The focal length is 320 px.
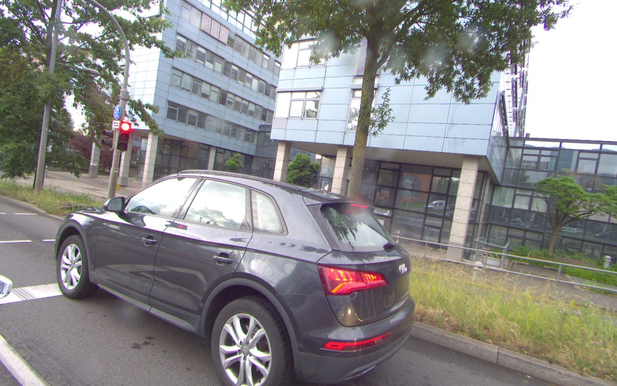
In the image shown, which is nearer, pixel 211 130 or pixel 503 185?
pixel 503 185

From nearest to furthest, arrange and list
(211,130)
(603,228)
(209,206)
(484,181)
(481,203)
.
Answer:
(209,206) → (484,181) → (481,203) → (603,228) → (211,130)

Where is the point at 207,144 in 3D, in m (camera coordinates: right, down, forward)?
(-12.19, -6.53, 37.60)

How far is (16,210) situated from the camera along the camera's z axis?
997 centimetres

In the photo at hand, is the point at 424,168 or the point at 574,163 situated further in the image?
the point at 574,163

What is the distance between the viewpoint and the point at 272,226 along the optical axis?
8.67 feet

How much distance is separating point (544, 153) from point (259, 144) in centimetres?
3318

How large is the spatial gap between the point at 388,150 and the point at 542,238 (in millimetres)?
17543

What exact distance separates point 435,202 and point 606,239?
14028 mm

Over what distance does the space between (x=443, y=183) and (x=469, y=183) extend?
10.1m

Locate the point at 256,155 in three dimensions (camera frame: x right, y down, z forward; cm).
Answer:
(-747, -626, 4442)

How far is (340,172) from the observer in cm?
2030

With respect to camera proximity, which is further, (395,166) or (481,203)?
(395,166)

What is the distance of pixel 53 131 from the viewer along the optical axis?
572 inches

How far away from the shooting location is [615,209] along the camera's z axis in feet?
55.4

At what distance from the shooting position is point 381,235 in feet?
9.77

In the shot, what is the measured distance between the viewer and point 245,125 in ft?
138

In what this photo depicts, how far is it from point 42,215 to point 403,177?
20944 mm

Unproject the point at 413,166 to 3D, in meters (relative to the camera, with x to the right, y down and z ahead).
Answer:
(7.71, -2.54, 23.55)

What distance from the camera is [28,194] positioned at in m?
12.7

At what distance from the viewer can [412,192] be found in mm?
23453

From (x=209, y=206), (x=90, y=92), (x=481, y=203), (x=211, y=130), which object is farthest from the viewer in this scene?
(x=211, y=130)

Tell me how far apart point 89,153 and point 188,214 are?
54797mm
